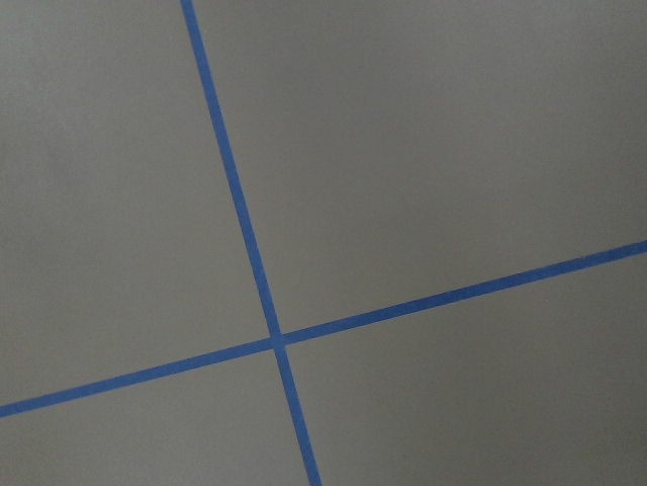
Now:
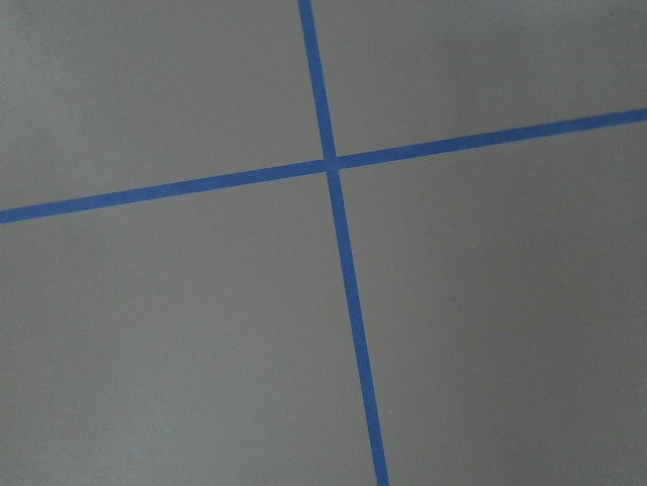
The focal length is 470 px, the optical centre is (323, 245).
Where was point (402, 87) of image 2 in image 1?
[335, 266]
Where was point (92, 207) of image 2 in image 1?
[70, 398]
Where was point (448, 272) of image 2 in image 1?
[395, 432]
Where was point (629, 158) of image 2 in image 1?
[556, 309]
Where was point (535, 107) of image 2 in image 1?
[459, 272]
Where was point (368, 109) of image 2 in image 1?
[305, 289]
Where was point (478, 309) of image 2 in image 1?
[428, 464]
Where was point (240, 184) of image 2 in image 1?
[197, 367]
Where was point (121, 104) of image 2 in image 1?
[88, 306]
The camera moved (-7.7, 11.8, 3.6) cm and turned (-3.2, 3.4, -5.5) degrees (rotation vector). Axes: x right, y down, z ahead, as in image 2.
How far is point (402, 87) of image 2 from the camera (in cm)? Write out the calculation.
In image 1: (335, 266)
Lens distortion: small
Without the rotation = (335, 266) rotated by (3.2, -3.4, 5.5) degrees = (306, 239)
Shift in y = 239 - 87 = 152 px
Pixels from centre = 239 - 245 = -6 px
Depth = (focal length × move down - pixels from centre × move ahead) / shift = (470 × 11.8 - (-6) × 3.6) / 152 = (5546 - (-21.6)) / 152 = 5567.6 / 152 = 36.6 cm
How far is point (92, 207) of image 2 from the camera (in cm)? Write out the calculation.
In image 1: (70, 398)
Lens distortion: small
Without the rotation = (70, 398) rotated by (3.2, -3.4, 5.5) degrees = (24, 348)
Shift in y = 348 - 207 = 141 px
Pixels from centre = 348 - 245 = 103 px
Depth = (focal length × move down - pixels from centre × move ahead) / shift = (470 × 11.8 - 103 × 3.6) / 141 = (5546 - 370.8) / 141 = 5175.2 / 141 = 36.7 cm
